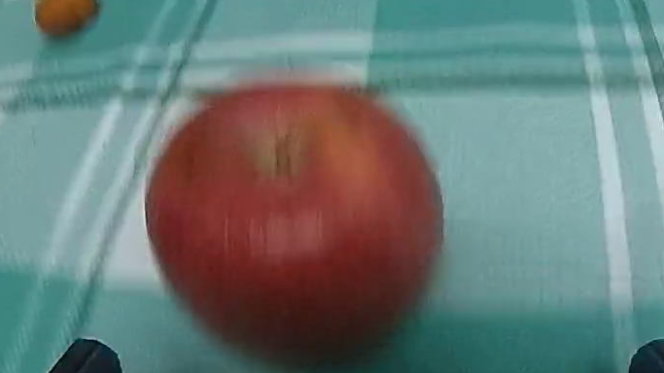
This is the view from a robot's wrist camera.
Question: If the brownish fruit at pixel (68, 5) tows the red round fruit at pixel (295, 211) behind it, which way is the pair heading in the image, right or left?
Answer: Left

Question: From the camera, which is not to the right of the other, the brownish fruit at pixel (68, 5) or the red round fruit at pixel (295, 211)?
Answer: The brownish fruit

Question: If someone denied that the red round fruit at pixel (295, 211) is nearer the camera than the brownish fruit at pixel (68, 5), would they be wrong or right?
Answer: Wrong

